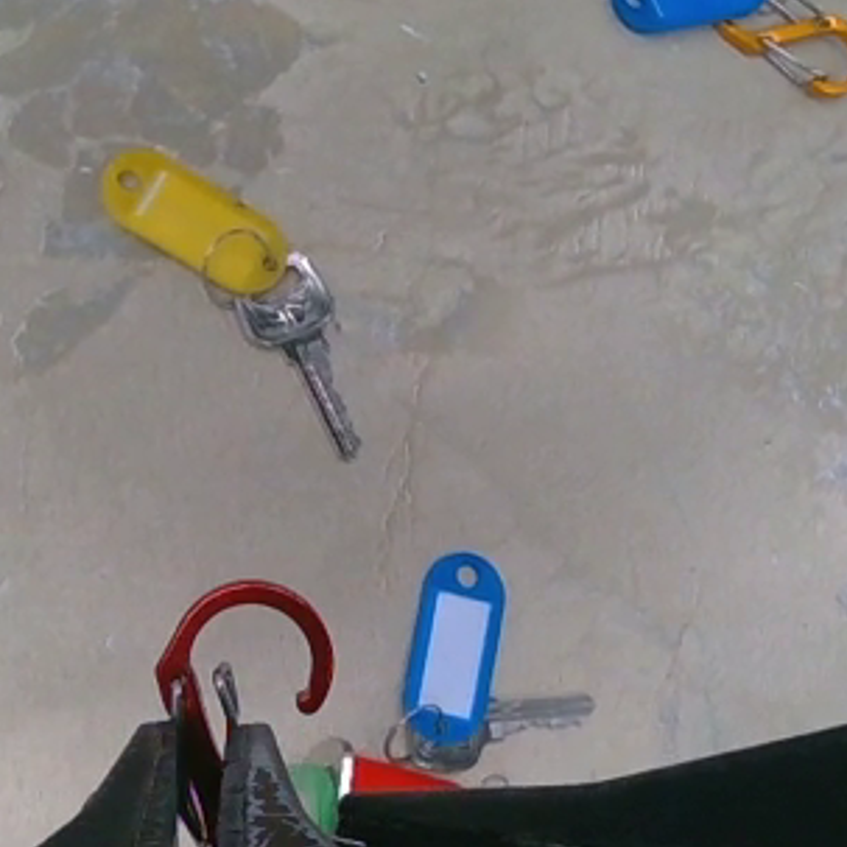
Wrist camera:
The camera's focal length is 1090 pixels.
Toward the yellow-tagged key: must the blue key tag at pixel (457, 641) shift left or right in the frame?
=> left
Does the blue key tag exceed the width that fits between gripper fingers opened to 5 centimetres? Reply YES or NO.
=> NO
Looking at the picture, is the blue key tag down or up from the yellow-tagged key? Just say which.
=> down
